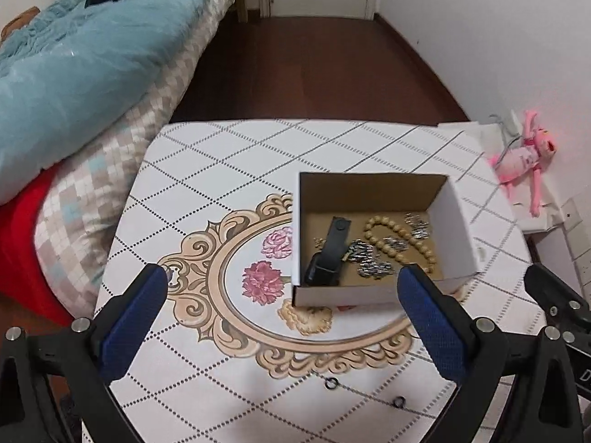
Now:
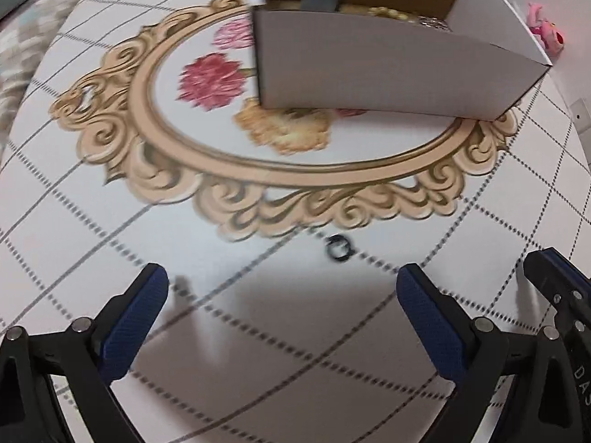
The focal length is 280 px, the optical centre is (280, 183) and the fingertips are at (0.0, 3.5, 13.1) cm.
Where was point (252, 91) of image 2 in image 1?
[287, 294]
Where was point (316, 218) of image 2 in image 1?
[319, 368]
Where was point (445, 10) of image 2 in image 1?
[426, 205]
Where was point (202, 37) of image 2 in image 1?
[254, 245]
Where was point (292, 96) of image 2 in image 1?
[311, 304]
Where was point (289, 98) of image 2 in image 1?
[309, 303]
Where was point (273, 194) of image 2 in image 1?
[298, 356]
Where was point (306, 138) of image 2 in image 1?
[317, 326]
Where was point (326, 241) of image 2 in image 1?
[325, 379]
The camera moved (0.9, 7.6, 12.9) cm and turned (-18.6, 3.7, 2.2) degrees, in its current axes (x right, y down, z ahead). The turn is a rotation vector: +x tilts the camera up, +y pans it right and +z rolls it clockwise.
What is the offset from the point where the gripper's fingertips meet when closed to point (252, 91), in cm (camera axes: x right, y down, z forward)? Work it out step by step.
In image 1: (287, 294)
Lens distortion: too large to triangulate
Estimated depth ~ 16.2 cm
Right of the camera ~ -1.7 cm
Down from the camera ~ -5.6 cm
From the fingertips = (right, down, depth) - fingertips = (-1.7, -5.6, 16.2) - (0.0, 3.5, 13.1) = (-1.7, -9.1, 3.1) cm
Is that point where the fingertips would close? no
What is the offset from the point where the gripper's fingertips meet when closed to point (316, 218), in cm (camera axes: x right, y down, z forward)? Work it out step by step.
In image 1: (319, 368)
Lens distortion: too large to triangulate
Estimated depth ~ 13.8 cm
Right of the camera = (x - centre x) * depth / focal length = (316 - 280) * 13.8 / 280 = 1.8 cm
Down from the camera = (y - centre y) * depth / focal length = (218 - 183) * 13.8 / 280 = 1.7 cm
From the fingertips = (right, down, depth) - fingertips = (1.8, 1.7, 13.8) - (0.0, 3.5, 13.1) = (1.8, -1.8, 0.7) cm
Is that point where the fingertips would close? maybe
